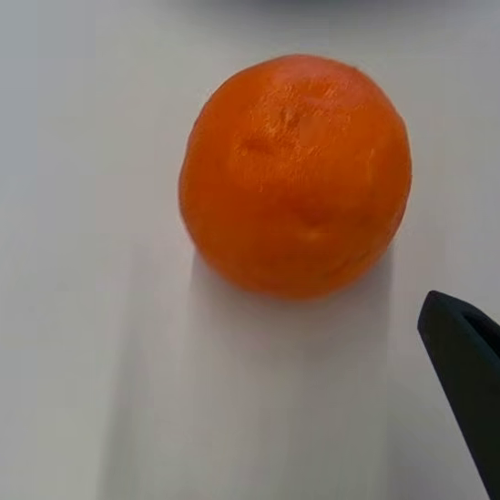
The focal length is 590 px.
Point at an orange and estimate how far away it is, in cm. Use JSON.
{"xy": [296, 173], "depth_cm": 16.2}
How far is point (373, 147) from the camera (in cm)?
16.4
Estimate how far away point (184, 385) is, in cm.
22.5
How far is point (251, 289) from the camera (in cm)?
19.6
